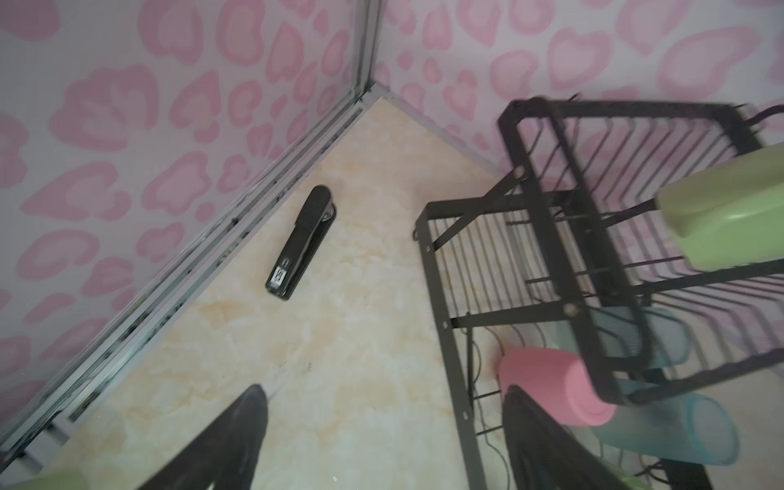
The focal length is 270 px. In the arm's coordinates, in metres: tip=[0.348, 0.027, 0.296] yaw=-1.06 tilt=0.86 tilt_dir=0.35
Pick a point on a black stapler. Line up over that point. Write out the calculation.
Black stapler: pixel (301, 243)
Where the gripper would land: (337, 372)
Gap right in the image ~ -0.056 m
Gap up in the image ~ 0.145 m
Image right, in the arm's axes = (cos(yaw), sin(yaw)) = (cos(-1.06), sin(-1.06)) = (0.489, -0.872)
Image up, in the arm's axes = (-sin(yaw), cos(yaw)) = (0.872, 0.489)
Move = gap right * image right + gap up * image up = -0.056 * (0.489, -0.872) + 0.145 * (0.872, 0.489) = (0.099, 0.120) m
Goal = tip + move = (0.348, 0.027) + (0.099, 0.120) = (0.447, 0.147) m
Length of the move = sqrt(0.099**2 + 0.120**2) = 0.156 m
Lined up before the move (within 0.02 m)? 0.156 >= 0.02, so no
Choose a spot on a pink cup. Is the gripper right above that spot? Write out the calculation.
Pink cup: pixel (552, 382)
Where the gripper would land: (337, 372)
Gap right in the image ~ 0.220 m
Gap up in the image ~ -0.009 m
Image right, in the arm's axes = (cos(yaw), sin(yaw)) = (cos(-1.06), sin(-1.06)) = (0.489, -0.872)
Image up, in the arm's axes = (-sin(yaw), cos(yaw)) = (0.872, 0.489)
Move = gap right * image right + gap up * image up = 0.220 * (0.489, -0.872) + (-0.009) * (0.872, 0.489) = (0.100, -0.196) m
Goal = tip + move = (0.348, 0.027) + (0.100, -0.196) = (0.448, -0.169) m
Length of the move = sqrt(0.100**2 + (-0.196)**2) = 0.220 m
Lined up (within 0.02 m)? 0.220 >= 0.02, so no
